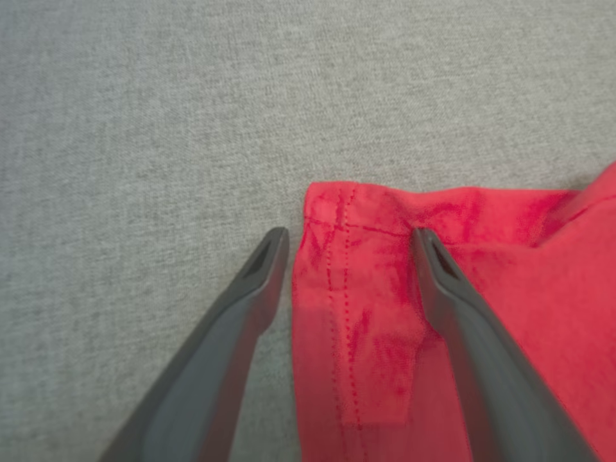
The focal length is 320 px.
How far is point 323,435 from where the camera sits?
0.296ft

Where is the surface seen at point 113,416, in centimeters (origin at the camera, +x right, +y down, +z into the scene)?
(-5.5, 5.2, 9.3)

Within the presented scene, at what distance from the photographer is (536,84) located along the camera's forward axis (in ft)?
0.404

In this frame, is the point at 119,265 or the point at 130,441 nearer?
the point at 130,441

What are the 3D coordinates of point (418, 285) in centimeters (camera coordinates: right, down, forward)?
(3.6, 1.8, 9.8)

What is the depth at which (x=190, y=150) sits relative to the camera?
115 mm

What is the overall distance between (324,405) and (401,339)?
3.0 cm

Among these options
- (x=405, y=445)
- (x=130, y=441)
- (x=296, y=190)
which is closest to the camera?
(x=130, y=441)

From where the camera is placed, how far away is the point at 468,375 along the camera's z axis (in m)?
0.063

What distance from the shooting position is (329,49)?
0.129m

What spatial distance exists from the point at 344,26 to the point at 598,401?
168mm

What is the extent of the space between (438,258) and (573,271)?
5.2 centimetres

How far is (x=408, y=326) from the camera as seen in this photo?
0.313ft

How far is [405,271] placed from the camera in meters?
0.100

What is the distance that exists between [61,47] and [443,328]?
178 mm

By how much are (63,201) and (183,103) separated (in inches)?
2.08

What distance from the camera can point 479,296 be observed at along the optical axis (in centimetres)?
7.3

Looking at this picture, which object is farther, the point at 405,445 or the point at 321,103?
the point at 321,103

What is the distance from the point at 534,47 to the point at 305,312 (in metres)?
0.156

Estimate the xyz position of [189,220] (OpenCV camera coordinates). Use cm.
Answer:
(-3.9, -0.4, 10.8)

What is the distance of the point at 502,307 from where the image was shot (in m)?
0.094

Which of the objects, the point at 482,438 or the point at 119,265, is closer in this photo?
the point at 482,438

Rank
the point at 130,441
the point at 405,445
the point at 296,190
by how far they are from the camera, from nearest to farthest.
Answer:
the point at 130,441 → the point at 405,445 → the point at 296,190
